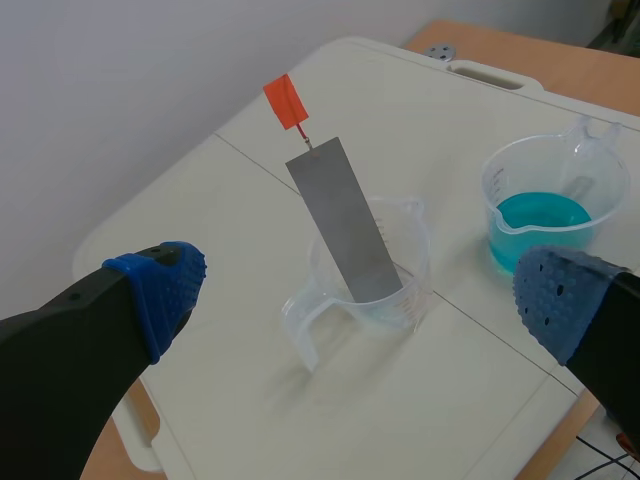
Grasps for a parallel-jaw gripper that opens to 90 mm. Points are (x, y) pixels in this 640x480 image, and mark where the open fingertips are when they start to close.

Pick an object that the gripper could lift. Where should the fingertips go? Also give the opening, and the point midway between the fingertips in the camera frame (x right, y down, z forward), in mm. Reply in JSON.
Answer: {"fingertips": [[260, 128], [324, 119]], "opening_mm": 48, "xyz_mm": [-22, -85, 268]}

